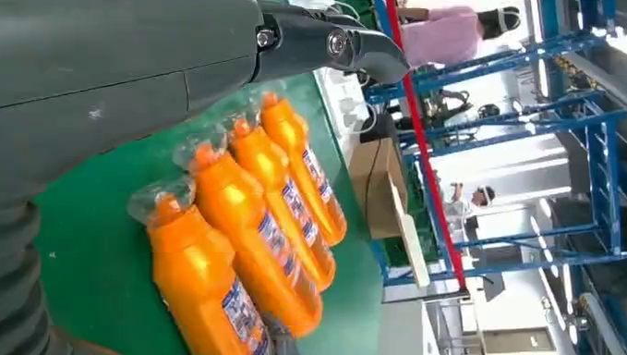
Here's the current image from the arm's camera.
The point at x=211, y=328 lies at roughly 34.7 cm from the camera.
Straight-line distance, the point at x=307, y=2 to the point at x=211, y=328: 90.4 cm.
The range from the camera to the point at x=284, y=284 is 47.0 cm.
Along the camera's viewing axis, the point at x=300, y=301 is 49.0 cm out.
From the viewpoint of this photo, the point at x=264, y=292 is 46.0 cm away.
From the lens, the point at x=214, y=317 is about 34.8 cm away.
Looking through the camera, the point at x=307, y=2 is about 102.5 cm away.
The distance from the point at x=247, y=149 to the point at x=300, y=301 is 20.4 cm.
